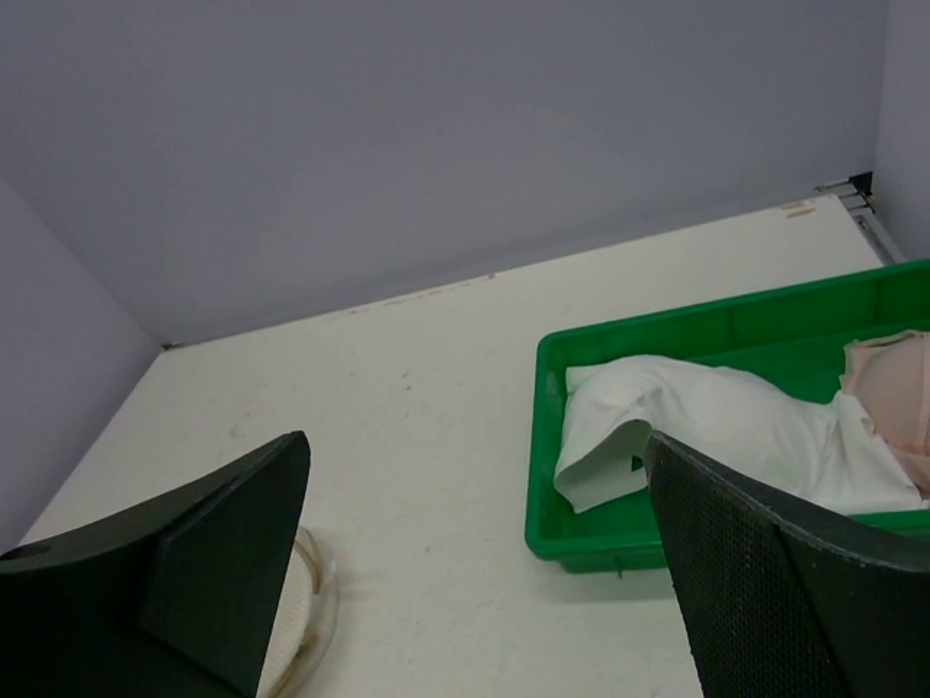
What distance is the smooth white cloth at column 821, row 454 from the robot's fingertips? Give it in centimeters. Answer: 38.4
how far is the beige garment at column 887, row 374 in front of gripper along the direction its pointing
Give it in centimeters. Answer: 18.4
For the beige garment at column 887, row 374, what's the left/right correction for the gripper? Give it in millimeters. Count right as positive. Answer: 313
